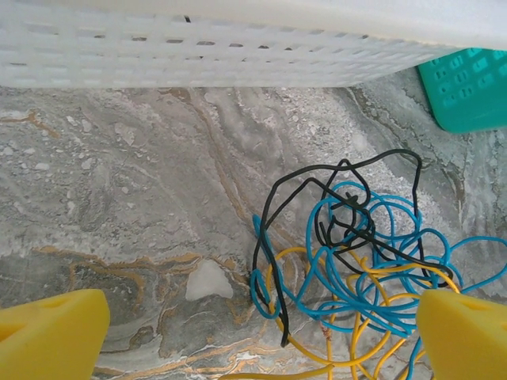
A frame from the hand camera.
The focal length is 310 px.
> Suppose you stand behind the camera facing the same way. Which shoulder, right or left, is the white basket at (76,43) farther from?
Right
> With x growing to the right, is centre_x minus the white basket at (76,43)'s x less than zero?
No
